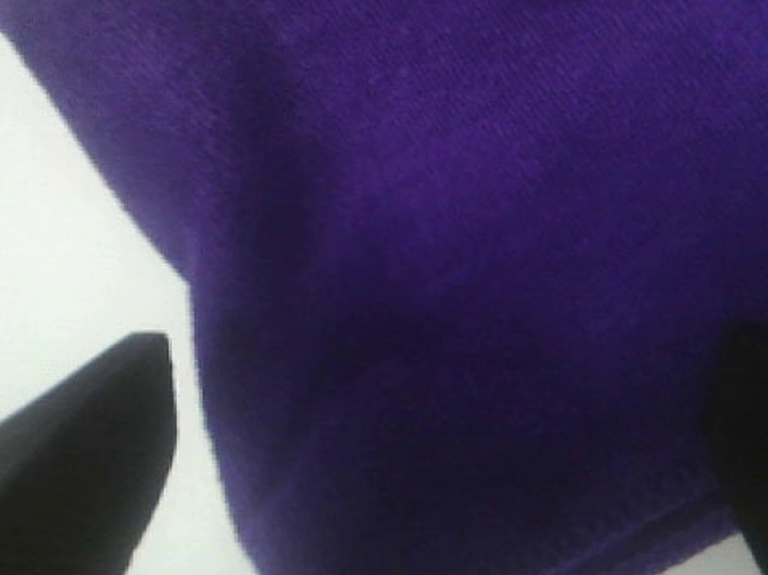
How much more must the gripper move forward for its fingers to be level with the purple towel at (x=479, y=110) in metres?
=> ~0.022 m
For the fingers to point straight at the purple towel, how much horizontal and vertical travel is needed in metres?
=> right 0.007 m and up 0.037 m
